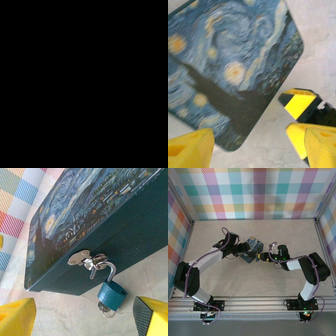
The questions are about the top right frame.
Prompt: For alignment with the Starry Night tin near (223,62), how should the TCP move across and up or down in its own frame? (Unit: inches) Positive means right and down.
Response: -1.2, -1.2

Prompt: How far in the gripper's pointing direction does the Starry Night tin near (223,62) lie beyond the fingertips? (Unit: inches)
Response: 2.2

